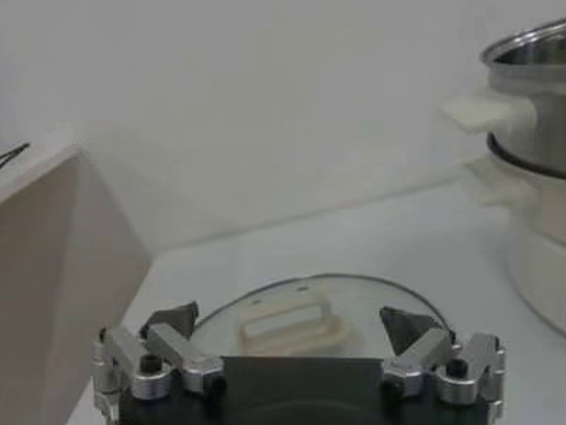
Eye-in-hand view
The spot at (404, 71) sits 25.2 inches from the camera.
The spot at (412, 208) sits 25.5 inches from the camera.
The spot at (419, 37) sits 24.5 inches from the camera.
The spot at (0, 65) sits 25.5 inches from the camera.
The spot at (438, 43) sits 24.5 inches from the camera.
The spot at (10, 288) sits 30.9 inches from the camera.
